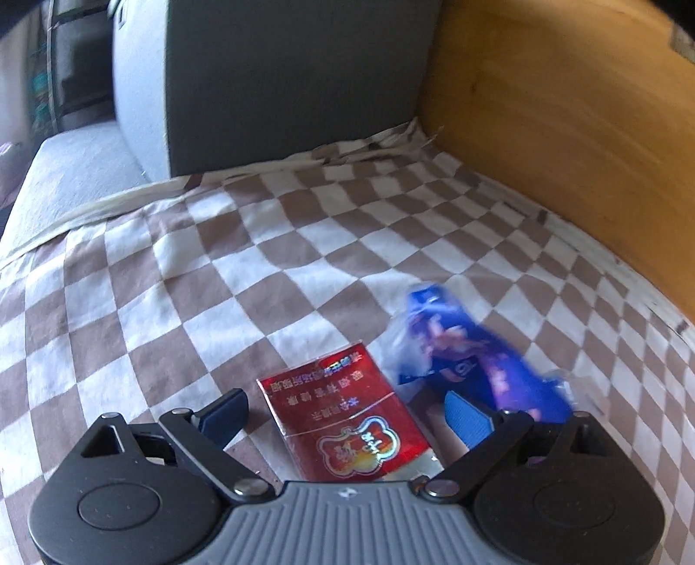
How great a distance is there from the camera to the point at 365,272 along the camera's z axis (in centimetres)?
23.4

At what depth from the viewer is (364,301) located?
0.213 m

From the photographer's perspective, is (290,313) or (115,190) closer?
(290,313)

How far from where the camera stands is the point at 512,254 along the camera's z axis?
29.0 centimetres

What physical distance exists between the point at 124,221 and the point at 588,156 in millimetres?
488

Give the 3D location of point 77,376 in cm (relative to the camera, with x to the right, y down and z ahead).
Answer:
(-15.3, 3.4, 13.4)

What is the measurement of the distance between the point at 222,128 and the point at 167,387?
23.6 centimetres

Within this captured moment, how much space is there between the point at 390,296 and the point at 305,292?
5.8cm

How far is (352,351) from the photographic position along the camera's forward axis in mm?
157

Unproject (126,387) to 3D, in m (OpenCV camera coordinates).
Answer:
(-0.117, 0.037, 0.141)

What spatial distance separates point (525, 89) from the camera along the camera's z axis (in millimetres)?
283

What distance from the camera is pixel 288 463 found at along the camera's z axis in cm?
13.6

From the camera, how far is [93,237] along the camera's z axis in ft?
0.639

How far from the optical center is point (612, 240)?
29.2cm

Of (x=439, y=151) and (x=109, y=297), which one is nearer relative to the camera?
(x=109, y=297)

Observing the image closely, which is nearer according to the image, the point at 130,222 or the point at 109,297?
the point at 109,297

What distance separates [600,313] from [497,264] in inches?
4.94

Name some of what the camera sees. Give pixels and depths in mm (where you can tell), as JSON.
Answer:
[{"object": "brown-and-white checked cloth", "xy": [226, 278], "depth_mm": 206}, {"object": "crumpled blue wrapper", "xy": [474, 365]}, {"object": "dark grey upholstered box", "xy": [287, 74], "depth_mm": 247}, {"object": "wooden panel", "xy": [560, 109], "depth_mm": 264}, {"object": "red cigarette pack", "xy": [348, 417], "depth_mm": 137}]
